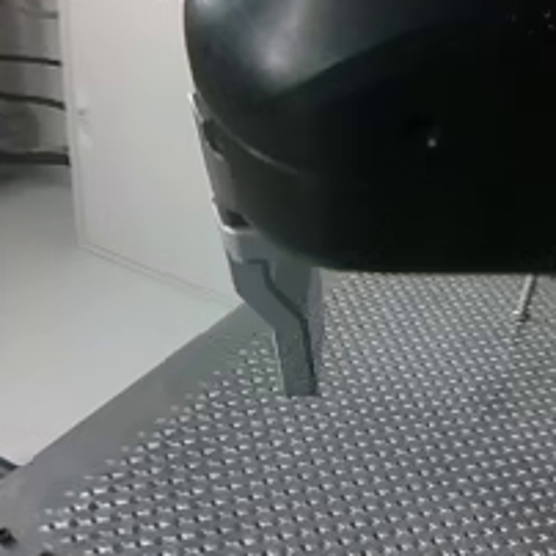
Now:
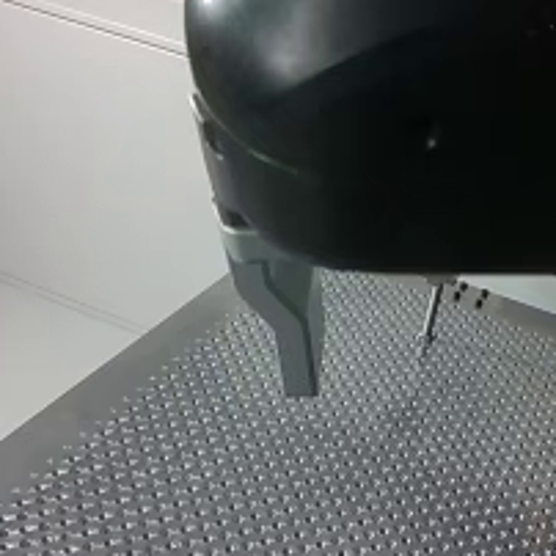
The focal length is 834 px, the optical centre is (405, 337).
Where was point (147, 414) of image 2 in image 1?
[237, 389]
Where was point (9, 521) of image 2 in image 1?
[100, 494]
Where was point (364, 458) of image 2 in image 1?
[456, 441]
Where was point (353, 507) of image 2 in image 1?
[445, 493]
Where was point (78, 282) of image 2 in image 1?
[168, 255]
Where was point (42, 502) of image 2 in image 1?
[133, 475]
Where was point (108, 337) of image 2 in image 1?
[197, 310]
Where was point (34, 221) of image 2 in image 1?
[127, 195]
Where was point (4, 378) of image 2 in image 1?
[97, 349]
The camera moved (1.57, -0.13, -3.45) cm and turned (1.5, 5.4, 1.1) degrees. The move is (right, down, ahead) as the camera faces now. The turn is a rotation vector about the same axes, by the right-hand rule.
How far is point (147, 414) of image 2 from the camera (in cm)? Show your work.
In image 1: (237, 389)
Lens distortion: small
With the camera's turn undone = (237, 389) rotated by (-1.5, -5.4, -1.1) degrees = (154, 417)
Shift in x = 154 - 147 = 7 px, too small to triangulate
Depth by eye: about 76.5 cm
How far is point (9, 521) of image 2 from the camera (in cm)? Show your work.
In image 1: (100, 494)
Lens distortion: small
With the camera's turn undone = (100, 494) rotated by (-1.5, -5.4, -1.1) degrees = (9, 530)
Shift in y = 530 - 521 = 9 px, too small to triangulate
Depth by eye: about 63.5 cm
